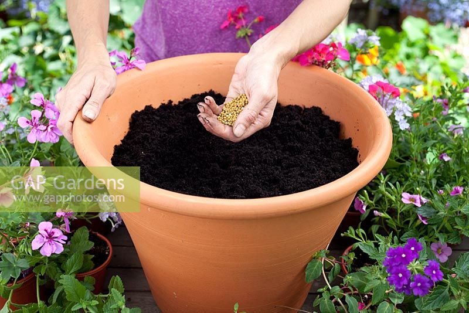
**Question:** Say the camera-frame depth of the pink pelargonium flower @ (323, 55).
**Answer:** around 1.3 m

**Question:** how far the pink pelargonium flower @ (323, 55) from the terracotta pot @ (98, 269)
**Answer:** around 0.5 m

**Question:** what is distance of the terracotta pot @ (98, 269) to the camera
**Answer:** around 1.2 m

